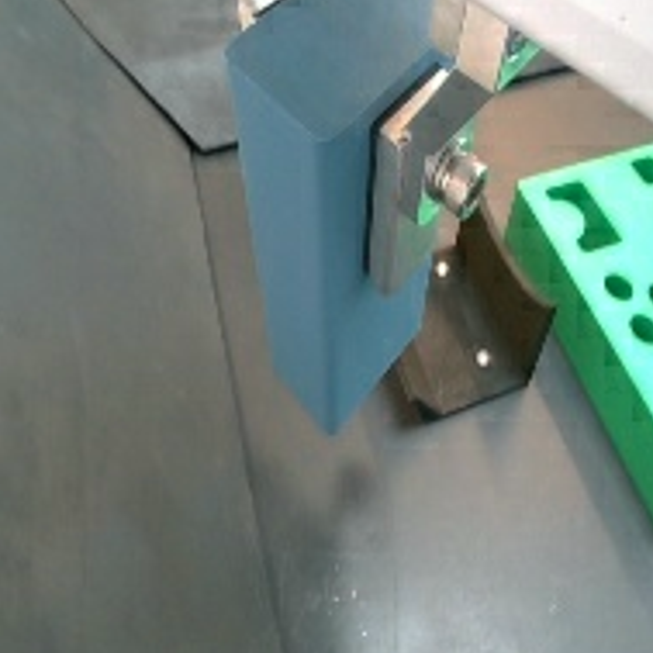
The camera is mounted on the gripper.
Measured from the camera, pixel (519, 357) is 41.8 cm away.
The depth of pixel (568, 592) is 35.2 cm.
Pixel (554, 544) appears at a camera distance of 36.7 cm.
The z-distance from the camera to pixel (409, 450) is 40.2 cm.
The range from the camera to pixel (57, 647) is 23.9 cm.
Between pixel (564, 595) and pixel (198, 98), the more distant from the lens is pixel (198, 98).
